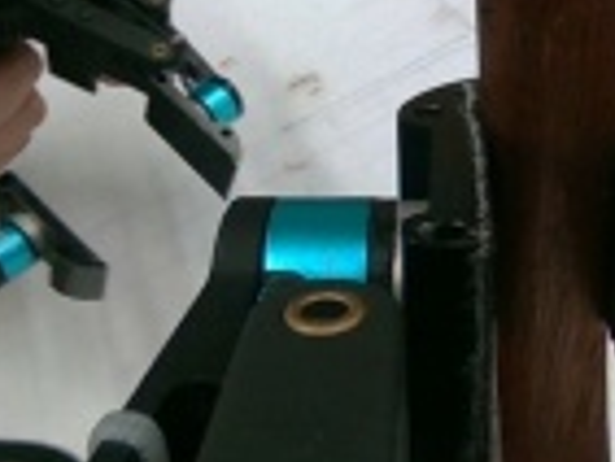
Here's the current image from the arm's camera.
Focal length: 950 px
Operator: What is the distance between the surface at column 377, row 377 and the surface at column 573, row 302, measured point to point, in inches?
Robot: roughly 1.5 inches
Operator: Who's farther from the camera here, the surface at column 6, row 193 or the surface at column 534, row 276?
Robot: the surface at column 6, row 193
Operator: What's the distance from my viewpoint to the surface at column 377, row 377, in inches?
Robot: roughly 2.5 inches
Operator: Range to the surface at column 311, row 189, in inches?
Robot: roughly 15.1 inches
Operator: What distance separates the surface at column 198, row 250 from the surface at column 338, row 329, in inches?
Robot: roughly 12.4 inches
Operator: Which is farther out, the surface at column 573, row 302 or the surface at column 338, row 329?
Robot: the surface at column 573, row 302
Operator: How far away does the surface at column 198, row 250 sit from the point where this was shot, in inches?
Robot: roughly 15.0 inches
